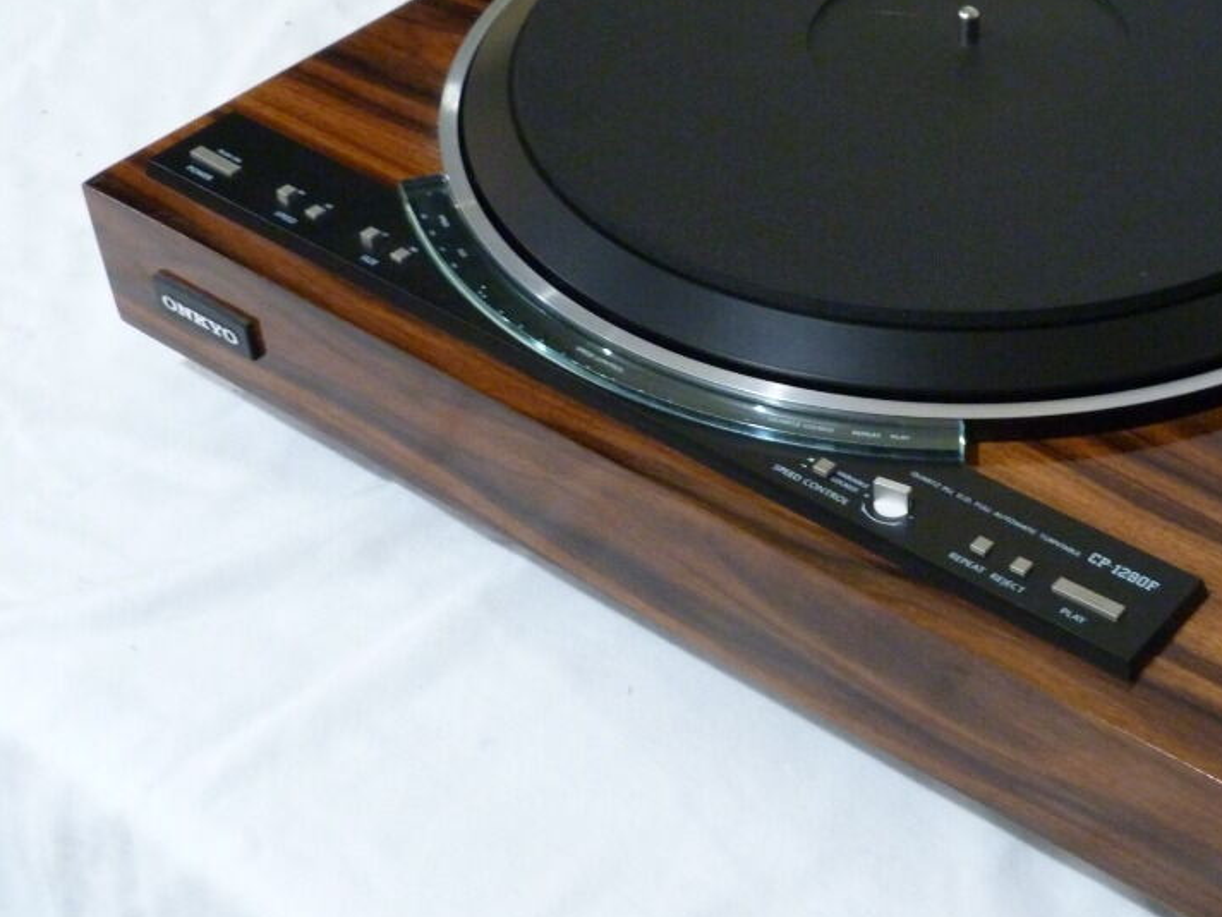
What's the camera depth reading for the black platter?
Approx. 1.001 m.
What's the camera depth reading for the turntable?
Approx. 0.944 m.
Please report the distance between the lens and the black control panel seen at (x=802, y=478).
Approx. 0.926 m.
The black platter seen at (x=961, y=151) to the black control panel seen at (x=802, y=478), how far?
Approx. 0.132 m.
